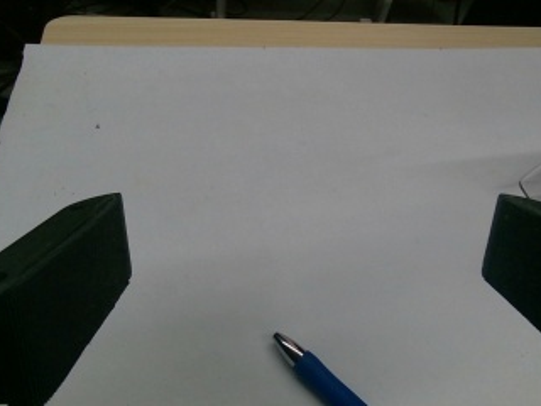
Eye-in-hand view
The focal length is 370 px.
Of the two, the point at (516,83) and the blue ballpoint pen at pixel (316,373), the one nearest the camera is the blue ballpoint pen at pixel (316,373).
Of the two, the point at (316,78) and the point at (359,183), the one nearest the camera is the point at (359,183).
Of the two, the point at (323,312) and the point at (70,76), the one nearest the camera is the point at (323,312).
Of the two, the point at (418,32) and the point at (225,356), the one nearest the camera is the point at (225,356).
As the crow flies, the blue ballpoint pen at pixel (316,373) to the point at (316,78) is 25.2 centimetres.
